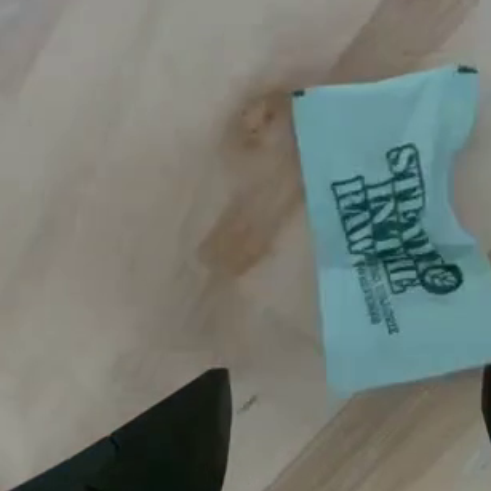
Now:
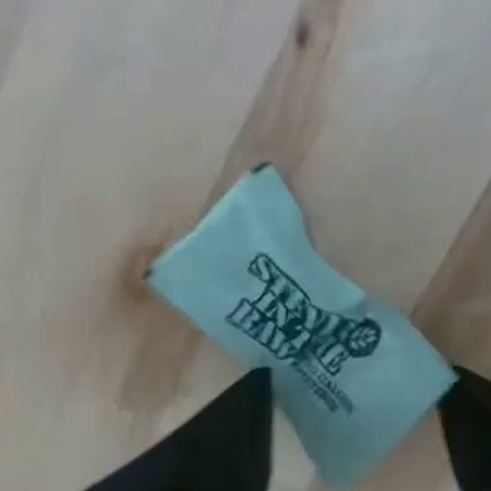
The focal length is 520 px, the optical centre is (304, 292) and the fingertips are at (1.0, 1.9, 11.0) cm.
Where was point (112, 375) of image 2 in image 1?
[202, 219]
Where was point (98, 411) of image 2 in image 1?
[175, 257]
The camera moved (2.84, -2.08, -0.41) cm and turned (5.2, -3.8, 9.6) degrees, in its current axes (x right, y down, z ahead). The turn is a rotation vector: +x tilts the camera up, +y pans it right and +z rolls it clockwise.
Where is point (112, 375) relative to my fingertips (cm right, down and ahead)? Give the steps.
In image 1: (202, 219)
Lens distortion: small
With the camera's turn undone = (202, 219) rotated by (-5.2, 3.8, -9.6) degrees = (231, 282)
Shift in x = 231 - 112 = 119 px
Pixels from centre = 231 - 304 = -73 px
Depth = (focal length * move right - pixels from centre * move ahead) / shift = (520 * 2.84 - (-73) * (-0.41)) / 119 = (1476.8 - 29.93) / 119 = 1446.87 / 119 = 12.2 cm
Right of the camera = (x - centre x) * depth / focal length = (112 - 304) * 12.2 / 520 = -4.5 cm
Down from the camera = (y - centre y) * depth / focal length = (375 - 292) * 12.2 / 520 = 1.9 cm
From the fingertips = (right, down, depth) - fingertips = (-4.5, 1.9, 12.2) - (1.0, 1.9, 11.0) = (-5.5, 0.0, 1.2) cm
Would the fingertips close on that exact spot? no
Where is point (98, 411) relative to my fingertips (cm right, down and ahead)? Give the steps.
In image 1: (175, 257)
Lens distortion: small
With the camera's turn undone = (175, 257) rotated by (-5.2, 3.8, -9.6) degrees = (211, 323)
Shift in x = 211 - 98 = 113 px
Pixels from centre = 211 - 304 = -93 px
Depth = (focal length * move right - pixels from centre * move ahead) / shift = (520 * 2.84 - (-93) * (-0.41)) / 113 = (1476.8 - 38.13) / 113 = 1438.67 / 113 = 12.7 cm
Right of the camera = (x - centre x) * depth / focal length = (98 - 304) * 12.7 / 520 = -5.0 cm
Down from the camera = (y - centre y) * depth / focal length = (411 - 292) * 12.7 / 520 = 2.9 cm
From the fingertips = (right, down, depth) - fingertips = (-5.0, 2.9, 12.7) - (1.0, 1.9, 11.0) = (-6.0, 1.0, 1.7) cm
Would the fingertips close on that exact spot? no
